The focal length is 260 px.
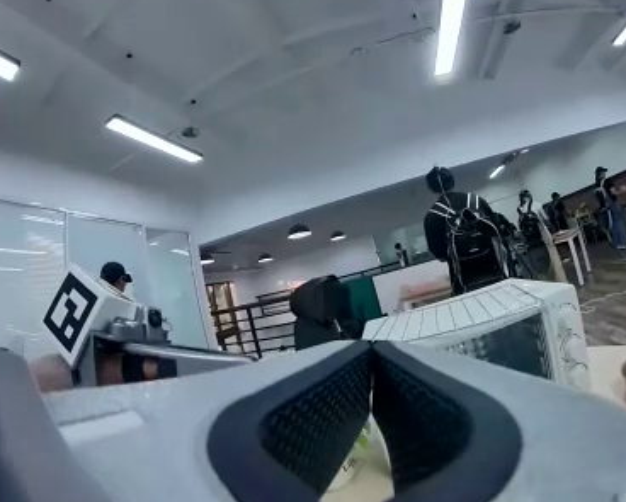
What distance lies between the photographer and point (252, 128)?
12.503 ft

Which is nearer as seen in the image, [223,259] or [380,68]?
[380,68]

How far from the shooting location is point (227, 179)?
4.241 metres

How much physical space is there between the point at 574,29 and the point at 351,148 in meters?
3.810

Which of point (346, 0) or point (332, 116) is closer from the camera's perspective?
point (346, 0)

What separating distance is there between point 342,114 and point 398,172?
1.245 meters

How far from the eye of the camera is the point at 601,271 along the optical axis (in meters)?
2.239

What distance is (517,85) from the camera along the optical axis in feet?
8.517

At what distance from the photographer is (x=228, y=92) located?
9.888 ft

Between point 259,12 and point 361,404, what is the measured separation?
10.366 ft

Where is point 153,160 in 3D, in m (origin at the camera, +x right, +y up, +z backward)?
(-2.402, 1.241, -3.536)

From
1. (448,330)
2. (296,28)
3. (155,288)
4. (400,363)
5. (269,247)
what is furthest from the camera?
(269,247)

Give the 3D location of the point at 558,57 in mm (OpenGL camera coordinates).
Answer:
(3651, 2982, -2099)

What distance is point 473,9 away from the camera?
5.779 ft

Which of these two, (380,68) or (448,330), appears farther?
(380,68)

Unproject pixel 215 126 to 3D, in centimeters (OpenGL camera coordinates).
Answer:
(-150.9, 176.9, -355.5)

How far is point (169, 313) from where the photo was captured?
350.7cm

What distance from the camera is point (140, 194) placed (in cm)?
346.3

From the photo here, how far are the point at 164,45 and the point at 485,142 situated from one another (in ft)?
13.690

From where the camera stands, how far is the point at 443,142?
309.5 centimetres

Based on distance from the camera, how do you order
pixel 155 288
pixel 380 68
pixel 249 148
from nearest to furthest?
pixel 380 68 < pixel 155 288 < pixel 249 148

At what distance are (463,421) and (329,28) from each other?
339.8 cm

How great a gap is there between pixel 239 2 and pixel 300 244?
11.919 ft
